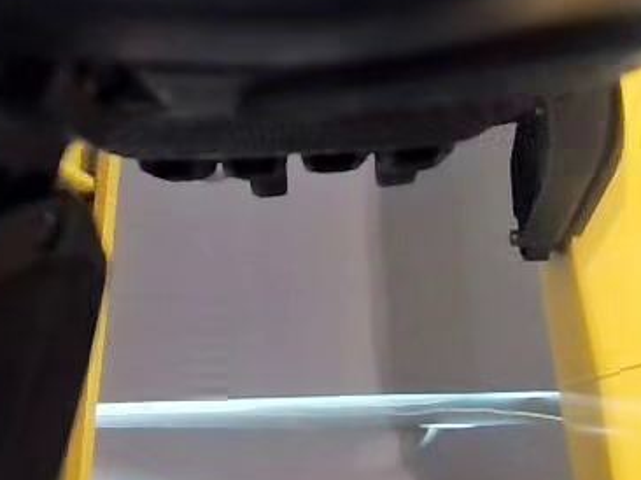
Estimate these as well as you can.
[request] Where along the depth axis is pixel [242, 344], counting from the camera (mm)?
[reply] It's about 814 millimetres away.
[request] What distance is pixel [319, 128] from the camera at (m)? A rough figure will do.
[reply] Close to 0.07 metres.
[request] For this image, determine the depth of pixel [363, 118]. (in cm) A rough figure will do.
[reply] I'd say 7 centimetres.
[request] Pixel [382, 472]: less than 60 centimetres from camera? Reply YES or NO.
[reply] NO
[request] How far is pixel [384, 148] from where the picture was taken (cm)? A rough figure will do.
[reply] Its depth is about 8 centimetres.
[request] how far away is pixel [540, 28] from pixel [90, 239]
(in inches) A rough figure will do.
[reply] Around 2 inches, point to point.
